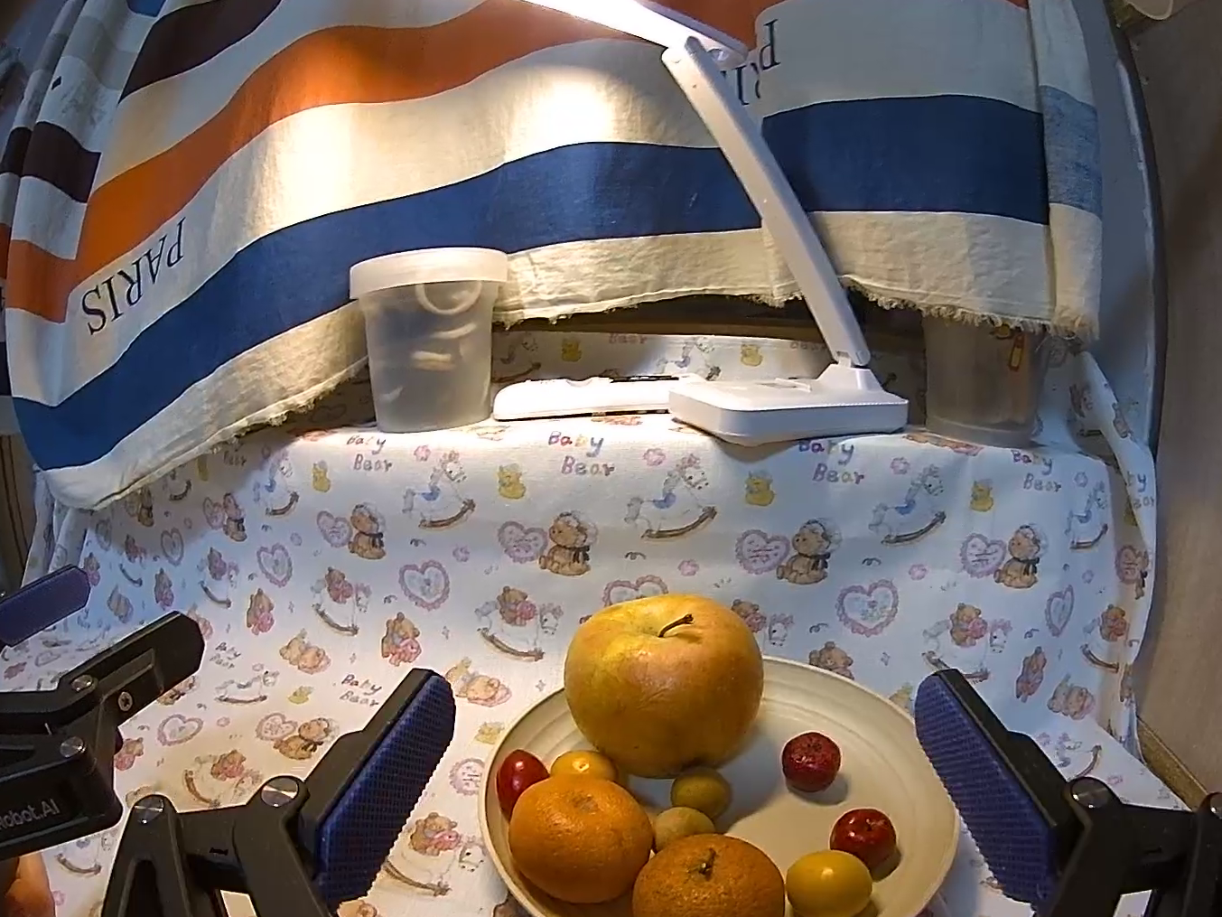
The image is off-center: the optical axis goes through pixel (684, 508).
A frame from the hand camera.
**Using the camera axes x right, y down, z forward, what are the x, y, z coordinates of the big yellow apple in millimetres?**
[-8, 62, 204]

**What is the position of the white desk lamp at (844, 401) in millimetres, measured from the camera along the axes x right, y down, z forward?**
[86, -60, 290]

**Express the location of the white remote relative to the camera as a 3D vector in millimetres, with the axes being x right, y down, z forward.**
[-33, -74, 339]

